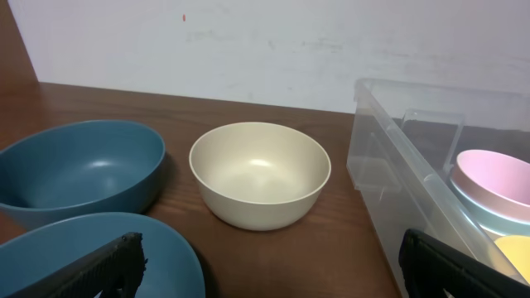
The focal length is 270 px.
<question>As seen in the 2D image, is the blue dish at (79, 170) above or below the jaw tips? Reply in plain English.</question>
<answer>The blue dish at (79, 170) appears above the jaw tips in the 2D image.</answer>
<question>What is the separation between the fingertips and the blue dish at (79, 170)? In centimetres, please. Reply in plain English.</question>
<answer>Something like 36.2 cm.</answer>
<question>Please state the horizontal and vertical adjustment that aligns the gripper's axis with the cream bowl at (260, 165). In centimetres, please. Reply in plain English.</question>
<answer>Go 1.0 cm left and 12.5 cm down.</answer>
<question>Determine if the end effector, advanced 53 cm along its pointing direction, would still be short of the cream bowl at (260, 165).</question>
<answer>Nope.</answer>
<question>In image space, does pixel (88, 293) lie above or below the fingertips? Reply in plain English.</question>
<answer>Pixel (88, 293) appears below the fingertips in the picture.</answer>
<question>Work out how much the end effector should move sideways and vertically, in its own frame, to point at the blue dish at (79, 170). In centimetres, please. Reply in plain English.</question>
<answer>The gripper should go 25.1 cm left and 11.0 cm down.</answer>
